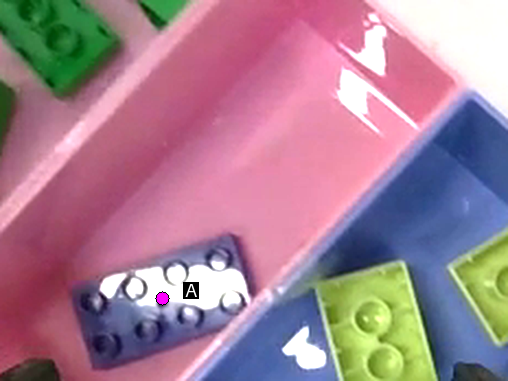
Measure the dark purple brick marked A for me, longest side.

6.2cm.

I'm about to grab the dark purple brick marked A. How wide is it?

3.0cm.

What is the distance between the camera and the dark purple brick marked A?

30.5cm.

